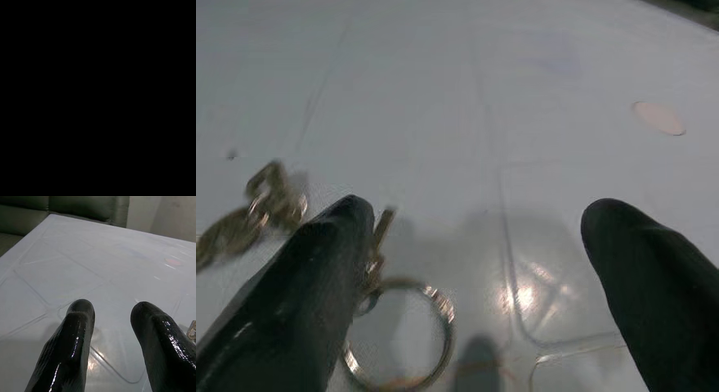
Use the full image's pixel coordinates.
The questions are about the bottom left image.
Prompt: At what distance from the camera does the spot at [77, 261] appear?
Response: Around 32.4 centimetres.

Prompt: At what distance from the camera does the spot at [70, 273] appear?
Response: Around 27.2 centimetres.

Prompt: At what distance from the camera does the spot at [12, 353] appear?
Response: Around 13.2 centimetres.

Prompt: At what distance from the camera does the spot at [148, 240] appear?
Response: Around 66.0 centimetres.

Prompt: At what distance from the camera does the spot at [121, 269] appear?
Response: Around 33.3 centimetres.

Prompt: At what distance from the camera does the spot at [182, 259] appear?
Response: Around 51.2 centimetres.

